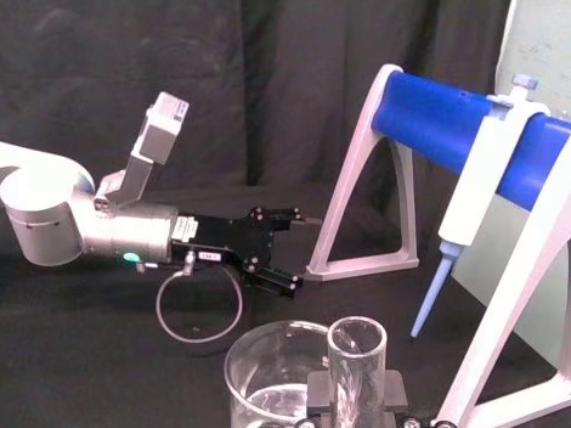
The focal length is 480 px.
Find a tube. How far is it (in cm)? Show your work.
Position in the image: (356, 338)
Endpoints: (331, 400), (383, 400)
Apparent span = 383 - 331 = 52 px
True span: about 1.5 cm
Distance = focal length * true span / apparent span = 480 * 1.5 / 52 = 13.8 cm
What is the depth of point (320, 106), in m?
0.933
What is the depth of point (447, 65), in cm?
92.9
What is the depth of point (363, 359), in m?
0.129
